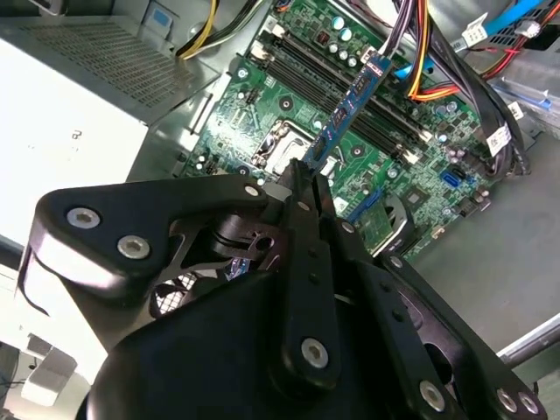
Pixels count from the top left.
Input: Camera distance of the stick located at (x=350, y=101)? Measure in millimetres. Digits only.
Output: 155
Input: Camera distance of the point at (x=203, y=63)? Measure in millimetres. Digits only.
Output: 291
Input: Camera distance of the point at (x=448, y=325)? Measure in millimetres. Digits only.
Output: 101
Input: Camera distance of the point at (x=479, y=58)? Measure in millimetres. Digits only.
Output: 231
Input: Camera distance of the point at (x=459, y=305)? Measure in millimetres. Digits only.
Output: 279
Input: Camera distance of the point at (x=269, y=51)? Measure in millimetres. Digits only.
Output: 267
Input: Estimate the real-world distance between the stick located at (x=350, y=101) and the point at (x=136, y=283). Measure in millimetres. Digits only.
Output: 122
